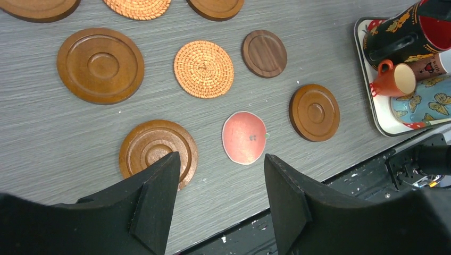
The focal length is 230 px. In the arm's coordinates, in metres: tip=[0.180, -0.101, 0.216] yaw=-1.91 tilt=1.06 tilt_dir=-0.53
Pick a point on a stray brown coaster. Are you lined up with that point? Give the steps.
Stray brown coaster: pixel (158, 137)
Where the gripper would land if lowered vertically: (178, 160)
Error right in the picture ≈ -0.031 m
Error up in the picture ≈ 0.033 m
Picture right, in the arm's axes = (cos(yaw), sin(yaw)) = (cos(-1.91), sin(-1.91)) = (-0.333, -0.943)
Picture up, in the arm's axes = (-sin(yaw), cos(yaw)) = (0.943, -0.333)
Move = error right × picture right + error up × picture up = -0.031 × (-0.333, -0.943) + 0.033 × (0.943, -0.333) = (0.041, 0.018) m
Target = tip + move = (0.180, -0.101) + (0.041, 0.018) = (0.221, -0.083) m
Length of the move = √(0.041² + 0.018²) = 0.045 m
Lined up (within 0.02 m)? 0.045 ≥ 0.02, so no
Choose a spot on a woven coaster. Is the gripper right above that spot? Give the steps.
Woven coaster: pixel (141, 10)
Where the gripper would land if lowered vertically: (178, 160)
Error right in the picture ≈ -0.064 m
Error up in the picture ≈ 0.228 m
Picture right, in the arm's axes = (cos(yaw), sin(yaw)) = (cos(-1.91), sin(-1.91)) = (-0.333, -0.943)
Picture up, in the arm's axes = (-sin(yaw), cos(yaw)) = (0.943, -0.333)
Move = error right × picture right + error up × picture up = -0.064 × (-0.333, -0.943) + 0.228 × (0.943, -0.333) = (0.236, -0.016) m
Target = tip + move = (0.180, -0.101) + (0.236, -0.016) = (0.416, -0.117) m
Length of the move = √(0.236² + (-0.016)²) = 0.237 m
Lined up (within 0.02 m)? 0.237 ≥ 0.02, so no
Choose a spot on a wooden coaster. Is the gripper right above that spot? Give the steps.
Wooden coaster: pixel (100, 61)
Where the gripper would land if lowered vertically: (178, 160)
Error right in the picture ≈ -0.113 m
Error up in the picture ≈ 0.138 m
Picture right, in the arm's axes = (cos(yaw), sin(yaw)) = (cos(-1.91), sin(-1.91)) = (-0.333, -0.943)
Picture up, in the arm's axes = (-sin(yaw), cos(yaw)) = (0.943, -0.333)
Move = error right × picture right + error up × picture up = -0.113 × (-0.333, -0.943) + 0.138 × (0.943, -0.333) = (0.168, 0.061) m
Target = tip + move = (0.180, -0.101) + (0.168, 0.061) = (0.348, -0.040) m
Length of the move = √(0.168² + 0.061²) = 0.179 m
Lined up (within 0.02 m)? 0.179 ≥ 0.02, so no
